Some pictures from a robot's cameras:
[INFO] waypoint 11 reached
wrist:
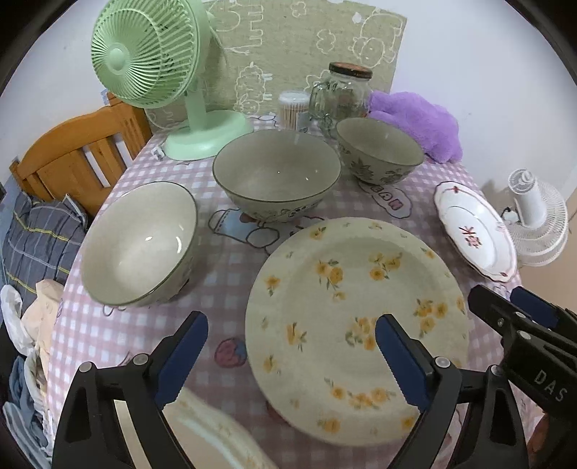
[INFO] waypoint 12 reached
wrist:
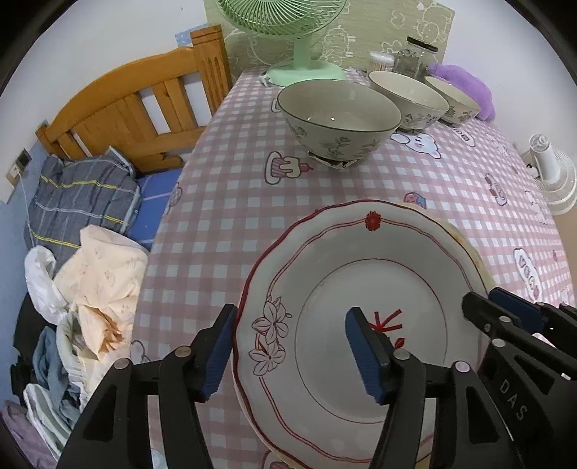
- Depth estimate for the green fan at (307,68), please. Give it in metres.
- Approximately 0.338 metres.
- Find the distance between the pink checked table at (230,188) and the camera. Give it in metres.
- Somewhere near 0.220 metres.
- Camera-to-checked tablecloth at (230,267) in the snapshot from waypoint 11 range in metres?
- 0.217 metres from the camera.
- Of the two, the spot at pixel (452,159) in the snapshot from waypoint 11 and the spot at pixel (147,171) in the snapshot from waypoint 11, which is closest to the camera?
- It looks like the spot at pixel (147,171) in the snapshot from waypoint 11 is nearer.
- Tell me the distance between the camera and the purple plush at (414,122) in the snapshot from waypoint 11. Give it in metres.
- Roughly 0.312 metres.
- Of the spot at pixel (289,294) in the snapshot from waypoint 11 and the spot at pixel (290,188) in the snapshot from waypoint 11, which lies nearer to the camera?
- It's the spot at pixel (289,294) in the snapshot from waypoint 11.
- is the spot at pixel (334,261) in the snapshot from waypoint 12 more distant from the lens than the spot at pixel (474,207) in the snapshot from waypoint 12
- No
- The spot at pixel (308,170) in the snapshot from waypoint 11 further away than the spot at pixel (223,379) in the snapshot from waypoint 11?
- Yes
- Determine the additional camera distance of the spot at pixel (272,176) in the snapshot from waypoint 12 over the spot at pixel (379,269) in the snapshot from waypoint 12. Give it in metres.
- Estimated 0.083 metres.
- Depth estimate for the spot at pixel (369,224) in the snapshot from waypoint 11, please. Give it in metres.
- Somewhere near 0.213 metres.
